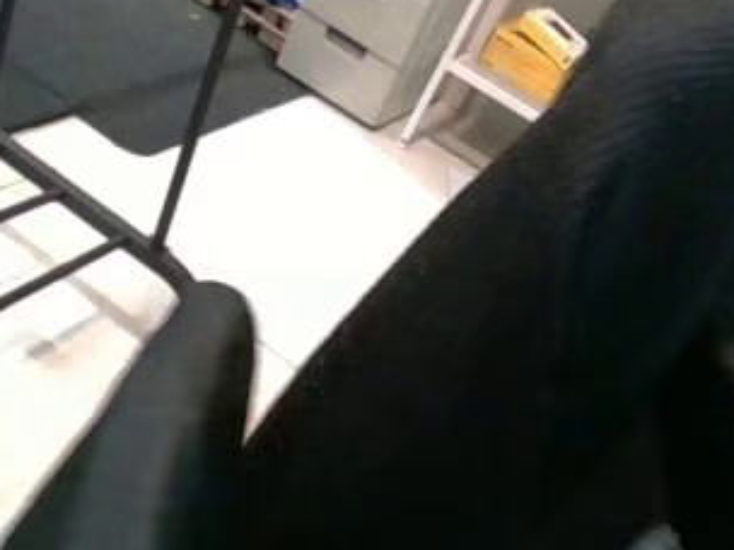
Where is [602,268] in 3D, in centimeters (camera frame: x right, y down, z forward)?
(1.9, -0.1, 7.9)

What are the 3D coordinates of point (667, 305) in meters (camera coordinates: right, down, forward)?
(0.025, 0.002, 0.082)

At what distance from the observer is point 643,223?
8.0 cm

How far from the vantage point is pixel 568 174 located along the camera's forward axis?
0.258 feet

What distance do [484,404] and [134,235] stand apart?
1114 mm

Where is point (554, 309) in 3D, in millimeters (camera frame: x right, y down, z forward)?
(15, 3, 78)

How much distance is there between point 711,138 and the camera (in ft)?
0.266

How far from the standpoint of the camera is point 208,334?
91mm

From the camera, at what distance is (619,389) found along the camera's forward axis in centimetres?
8.5

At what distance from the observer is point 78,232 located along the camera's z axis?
4.223 feet

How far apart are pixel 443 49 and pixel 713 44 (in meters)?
1.919

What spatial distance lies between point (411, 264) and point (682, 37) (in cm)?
3.1

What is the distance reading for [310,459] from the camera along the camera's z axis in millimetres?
83

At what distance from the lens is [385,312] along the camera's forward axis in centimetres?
8.7

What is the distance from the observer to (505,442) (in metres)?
0.079
